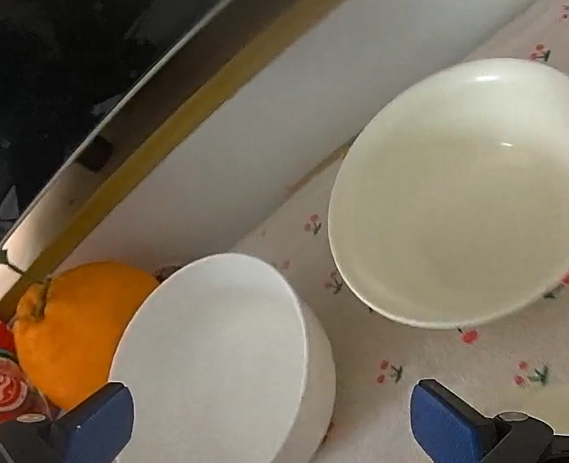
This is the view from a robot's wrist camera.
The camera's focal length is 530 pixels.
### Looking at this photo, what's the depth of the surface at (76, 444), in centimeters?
9.0

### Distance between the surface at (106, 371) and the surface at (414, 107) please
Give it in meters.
0.194

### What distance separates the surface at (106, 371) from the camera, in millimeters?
252

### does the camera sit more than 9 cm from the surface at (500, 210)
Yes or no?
yes

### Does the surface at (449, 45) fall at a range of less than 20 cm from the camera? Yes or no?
no

